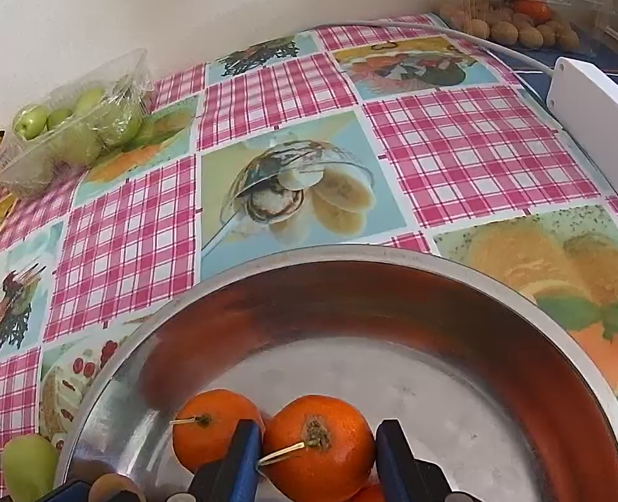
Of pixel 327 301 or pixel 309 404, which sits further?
pixel 327 301

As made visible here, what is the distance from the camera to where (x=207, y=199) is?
0.243 meters

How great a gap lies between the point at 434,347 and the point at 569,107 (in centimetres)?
20.6

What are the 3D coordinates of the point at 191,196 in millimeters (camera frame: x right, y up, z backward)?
(-77, 38, -249)

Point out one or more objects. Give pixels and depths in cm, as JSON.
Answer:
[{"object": "white box", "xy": [616, 131], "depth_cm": 17.3}]

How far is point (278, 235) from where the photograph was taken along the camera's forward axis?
0.693ft

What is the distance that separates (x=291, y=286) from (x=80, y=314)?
0.498 ft

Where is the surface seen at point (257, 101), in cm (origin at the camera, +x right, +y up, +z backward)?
(-4.1, 12.5, -30.2)

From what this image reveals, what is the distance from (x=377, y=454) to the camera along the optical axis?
106 millimetres

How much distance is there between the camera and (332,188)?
8.82 inches

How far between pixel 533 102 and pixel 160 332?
0.291 meters

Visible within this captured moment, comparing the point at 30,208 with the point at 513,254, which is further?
the point at 30,208

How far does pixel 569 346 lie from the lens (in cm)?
10.9

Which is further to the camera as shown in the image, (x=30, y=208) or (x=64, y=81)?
(x=64, y=81)

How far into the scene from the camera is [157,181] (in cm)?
27.0

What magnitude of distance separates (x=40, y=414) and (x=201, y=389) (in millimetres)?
122

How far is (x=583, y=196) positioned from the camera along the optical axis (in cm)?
18.6

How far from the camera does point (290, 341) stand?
0.165 meters
